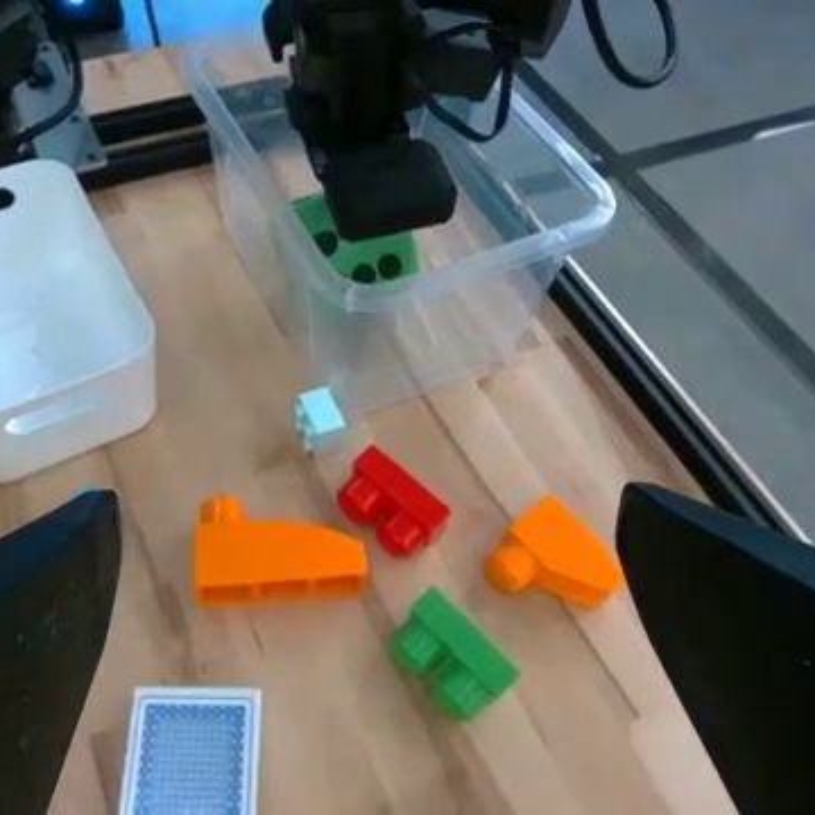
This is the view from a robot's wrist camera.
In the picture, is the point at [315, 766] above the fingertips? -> no
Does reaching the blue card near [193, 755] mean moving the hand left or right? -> left
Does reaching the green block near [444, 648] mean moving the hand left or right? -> right
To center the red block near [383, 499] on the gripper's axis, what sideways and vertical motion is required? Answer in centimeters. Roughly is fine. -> 3 right, then 15 down
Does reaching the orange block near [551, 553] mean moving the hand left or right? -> right
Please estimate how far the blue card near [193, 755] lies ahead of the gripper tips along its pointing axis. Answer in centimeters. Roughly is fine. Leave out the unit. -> 18
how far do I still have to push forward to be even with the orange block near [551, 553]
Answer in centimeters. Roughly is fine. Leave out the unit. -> 27
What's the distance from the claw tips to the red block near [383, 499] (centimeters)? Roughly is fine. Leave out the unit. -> 34
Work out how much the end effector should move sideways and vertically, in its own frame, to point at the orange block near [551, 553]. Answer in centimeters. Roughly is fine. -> 12 right, then 17 down
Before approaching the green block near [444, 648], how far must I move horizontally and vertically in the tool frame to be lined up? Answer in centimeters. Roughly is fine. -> 6 right, then 20 down
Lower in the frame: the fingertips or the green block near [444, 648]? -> the green block near [444, 648]
